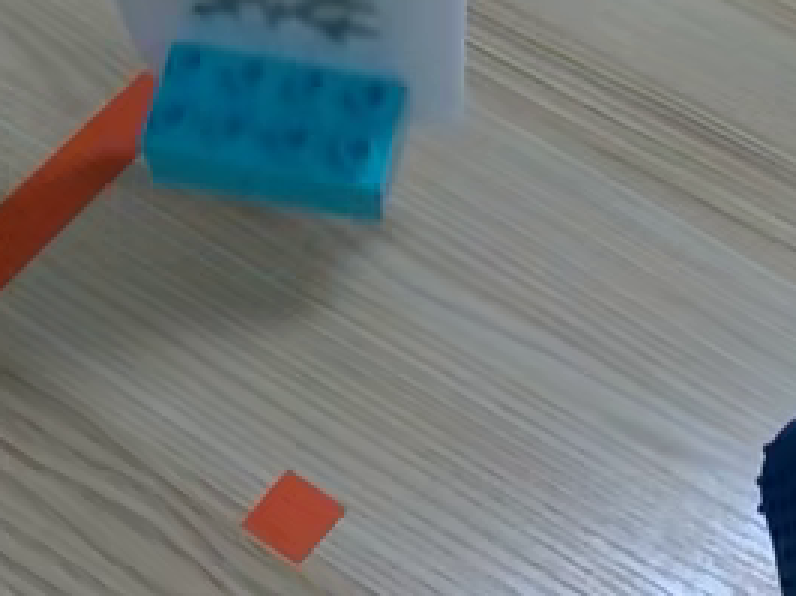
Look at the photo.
<question>Tell me how wide the blue brick is.</question>
<answer>3.7 cm</answer>
<question>Before I go further, how long is the blue brick?</question>
<answer>6.5 cm</answer>
